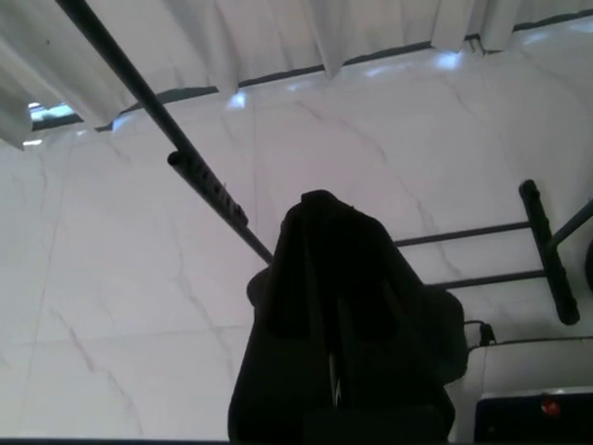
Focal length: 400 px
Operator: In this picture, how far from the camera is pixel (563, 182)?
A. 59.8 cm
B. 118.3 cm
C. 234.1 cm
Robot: B
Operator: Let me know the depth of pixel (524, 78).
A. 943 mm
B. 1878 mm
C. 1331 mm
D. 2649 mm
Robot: C
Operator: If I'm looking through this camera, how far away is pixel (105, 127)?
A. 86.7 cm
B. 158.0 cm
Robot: B
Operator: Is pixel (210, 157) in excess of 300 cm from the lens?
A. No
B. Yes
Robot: A
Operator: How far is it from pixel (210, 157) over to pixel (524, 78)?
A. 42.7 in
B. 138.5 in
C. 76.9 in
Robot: A
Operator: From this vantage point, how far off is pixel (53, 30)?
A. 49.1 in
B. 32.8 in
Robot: A
